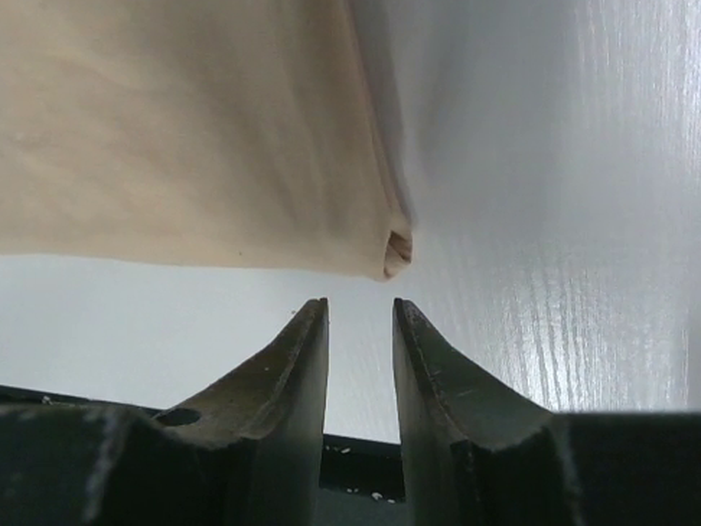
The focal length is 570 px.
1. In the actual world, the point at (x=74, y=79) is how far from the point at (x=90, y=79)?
0.007 meters.
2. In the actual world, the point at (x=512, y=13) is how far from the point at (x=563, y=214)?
0.058 meters.
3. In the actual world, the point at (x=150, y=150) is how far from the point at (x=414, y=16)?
0.099 meters.
